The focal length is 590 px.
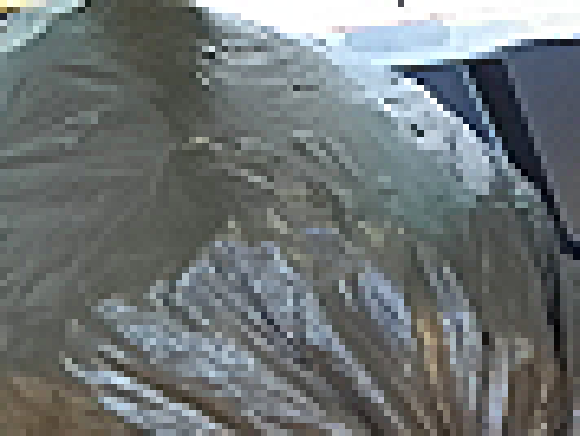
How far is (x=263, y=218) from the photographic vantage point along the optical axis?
15.4 centimetres

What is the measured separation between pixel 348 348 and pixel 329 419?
16 millimetres

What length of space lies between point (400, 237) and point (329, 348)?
3.3 centimetres

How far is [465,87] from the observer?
55.5cm

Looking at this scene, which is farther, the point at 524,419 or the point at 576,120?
the point at 576,120

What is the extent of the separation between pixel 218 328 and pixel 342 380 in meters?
0.032

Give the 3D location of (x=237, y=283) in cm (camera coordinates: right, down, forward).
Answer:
(-1.2, 1.6, 14.4)

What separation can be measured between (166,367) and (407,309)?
5.7 cm

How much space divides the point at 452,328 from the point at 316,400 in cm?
3.5

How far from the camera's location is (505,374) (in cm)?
12.7

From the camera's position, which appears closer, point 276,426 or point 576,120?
point 276,426

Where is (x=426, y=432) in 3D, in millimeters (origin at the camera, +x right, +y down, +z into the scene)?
(29, 46, 122)

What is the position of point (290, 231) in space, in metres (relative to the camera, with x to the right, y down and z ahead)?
(0.000, 0.003, 0.150)

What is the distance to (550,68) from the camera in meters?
0.544

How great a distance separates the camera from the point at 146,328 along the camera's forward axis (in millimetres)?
144

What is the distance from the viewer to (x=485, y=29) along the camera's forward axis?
0.926 m

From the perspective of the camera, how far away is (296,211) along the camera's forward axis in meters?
0.154

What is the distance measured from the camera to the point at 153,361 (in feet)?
0.462

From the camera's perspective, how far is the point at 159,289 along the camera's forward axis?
0.148 metres

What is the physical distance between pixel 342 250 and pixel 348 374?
0.101ft

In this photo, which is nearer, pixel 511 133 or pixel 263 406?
pixel 263 406
